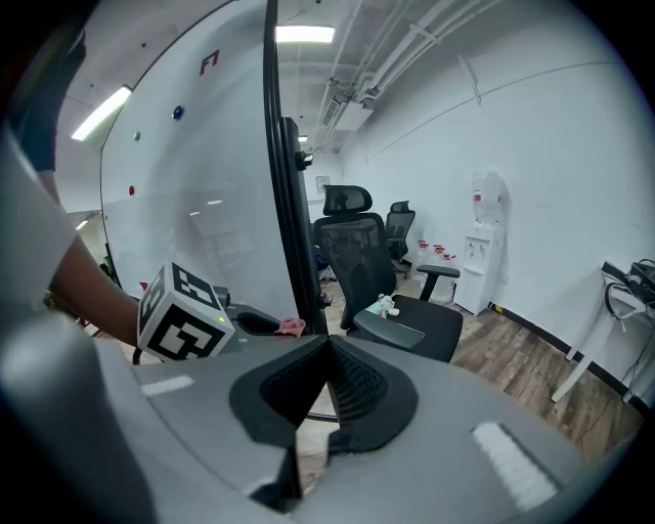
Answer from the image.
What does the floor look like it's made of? It looks like wood or wood-effect planks.
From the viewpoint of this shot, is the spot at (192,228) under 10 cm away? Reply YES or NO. NO.
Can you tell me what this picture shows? A fisheye view of an office-like room, with a gripper in the foreground and a person's arm beside a cube covered in black-and-white markers.
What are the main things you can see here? Office chairs, whiteboard, water dispenser, marker cube, white table
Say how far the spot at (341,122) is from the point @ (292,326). Approximately 377.6 cm.
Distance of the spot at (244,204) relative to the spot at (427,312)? Approximately 98.2 cm.
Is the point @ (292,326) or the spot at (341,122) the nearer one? The point @ (292,326).
